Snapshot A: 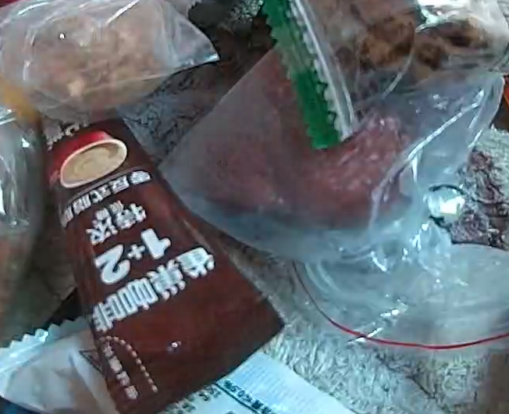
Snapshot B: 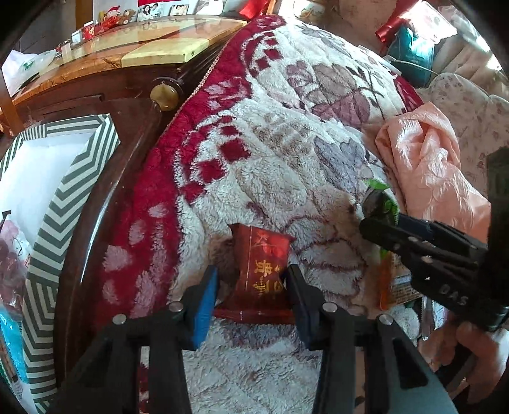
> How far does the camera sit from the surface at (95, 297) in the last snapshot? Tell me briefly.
The depth is 0.107 m.
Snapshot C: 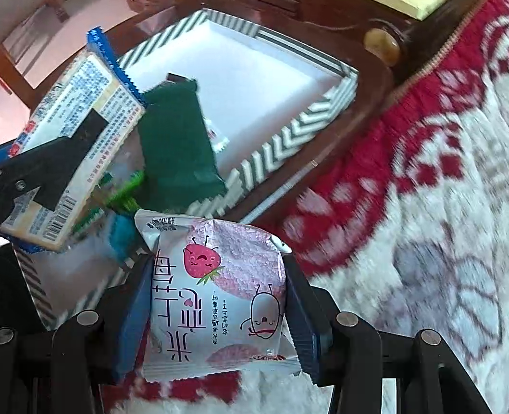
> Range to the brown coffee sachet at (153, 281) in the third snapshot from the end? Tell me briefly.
Estimated at 0.074 m.
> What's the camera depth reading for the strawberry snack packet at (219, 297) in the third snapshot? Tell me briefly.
0.103 m.
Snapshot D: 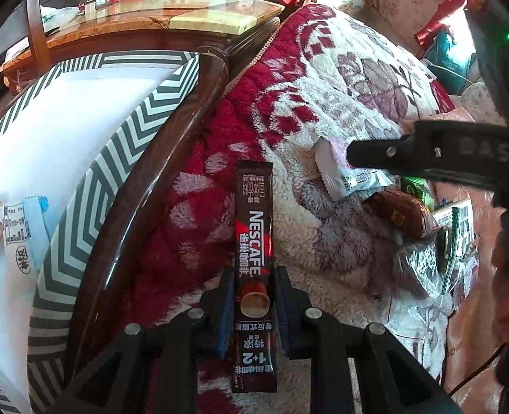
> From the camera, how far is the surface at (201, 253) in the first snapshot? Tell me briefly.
About 0.077 m from the camera.
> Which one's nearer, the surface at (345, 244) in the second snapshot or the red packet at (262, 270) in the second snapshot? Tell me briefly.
Closer: the red packet at (262, 270) in the second snapshot
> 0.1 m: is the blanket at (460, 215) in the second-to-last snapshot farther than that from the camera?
Yes
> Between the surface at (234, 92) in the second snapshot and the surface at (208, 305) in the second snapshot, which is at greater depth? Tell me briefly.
That's the surface at (234, 92) in the second snapshot.
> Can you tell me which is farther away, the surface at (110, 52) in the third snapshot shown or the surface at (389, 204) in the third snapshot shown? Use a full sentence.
The surface at (389, 204) in the third snapshot shown is more distant.
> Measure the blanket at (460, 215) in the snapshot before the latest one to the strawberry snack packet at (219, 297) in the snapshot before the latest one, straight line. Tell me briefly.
Estimated: 0.227 m.
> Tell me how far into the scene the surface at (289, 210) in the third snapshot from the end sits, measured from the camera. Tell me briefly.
0.164 m, roughly.
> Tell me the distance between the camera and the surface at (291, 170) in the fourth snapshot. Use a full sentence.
The camera is 0.169 m from the surface at (291, 170) in the fourth snapshot.
